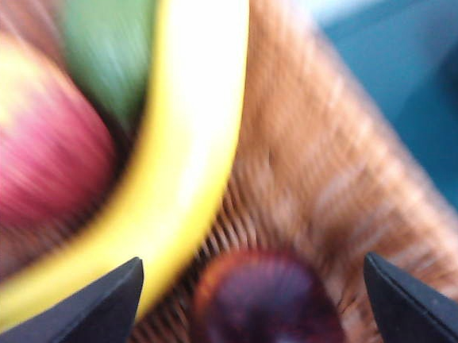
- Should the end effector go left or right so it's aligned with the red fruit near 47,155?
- left
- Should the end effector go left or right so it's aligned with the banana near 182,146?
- left
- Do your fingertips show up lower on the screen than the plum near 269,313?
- no
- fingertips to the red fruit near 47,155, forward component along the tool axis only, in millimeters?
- 32 millimeters
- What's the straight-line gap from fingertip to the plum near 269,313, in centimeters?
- 1.8 centimeters
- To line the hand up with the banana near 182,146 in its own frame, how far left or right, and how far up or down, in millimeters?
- 31 millimeters left, 30 millimeters up
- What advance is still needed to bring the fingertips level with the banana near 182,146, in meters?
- 0.042 meters
